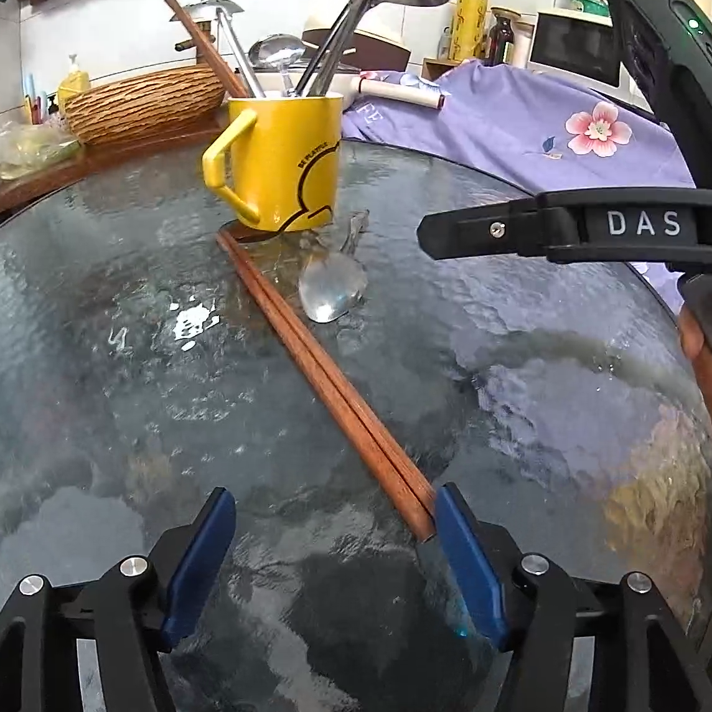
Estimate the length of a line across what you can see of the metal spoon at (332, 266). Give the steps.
True size: about 3.5 cm
Edges: (304, 266), (363, 267)
Size in the image = sqrt((363 - 304)^2 + (267 - 266)^2) = 59 px
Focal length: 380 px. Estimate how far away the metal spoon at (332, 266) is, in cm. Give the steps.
Distance = focal length * true size / size in the image = 380 * 3.5 / 59 = 22.5 cm
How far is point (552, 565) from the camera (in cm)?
6.8
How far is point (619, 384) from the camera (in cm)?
18.6
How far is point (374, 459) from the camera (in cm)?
13.9
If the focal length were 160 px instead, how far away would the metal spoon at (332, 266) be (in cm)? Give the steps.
Distance = focal length * true size / size in the image = 160 * 3.5 / 59 = 9.5 cm
